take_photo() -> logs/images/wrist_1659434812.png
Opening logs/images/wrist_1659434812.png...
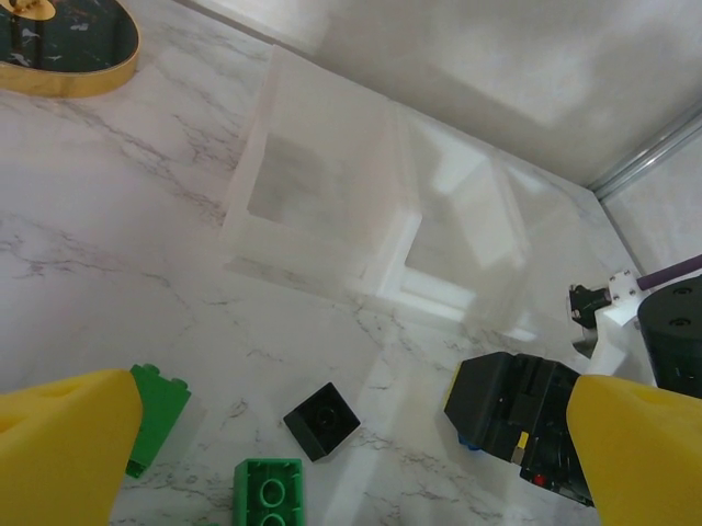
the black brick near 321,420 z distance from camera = 253 mm
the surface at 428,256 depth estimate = 422 mm
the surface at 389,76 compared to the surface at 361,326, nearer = the surface at 361,326
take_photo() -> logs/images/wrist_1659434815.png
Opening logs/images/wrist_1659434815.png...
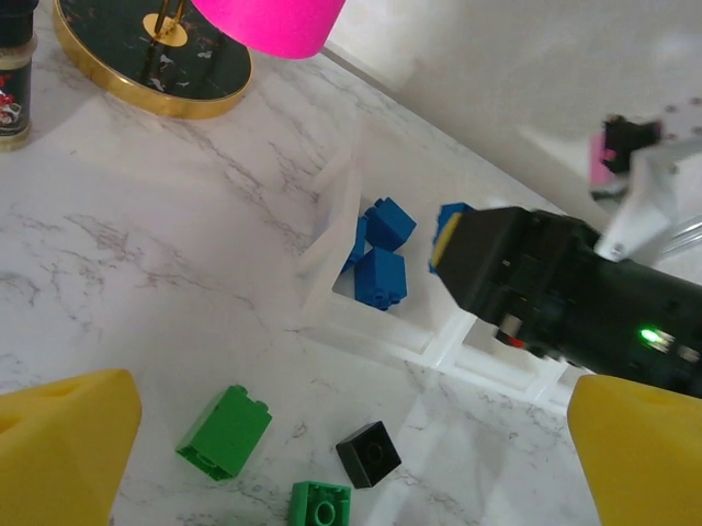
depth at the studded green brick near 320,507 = 258 mm
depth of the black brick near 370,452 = 289 mm
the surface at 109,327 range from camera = 253 mm
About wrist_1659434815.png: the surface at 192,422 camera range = 255 mm
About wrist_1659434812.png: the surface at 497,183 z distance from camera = 407 mm
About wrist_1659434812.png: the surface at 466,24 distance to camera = 529 mm
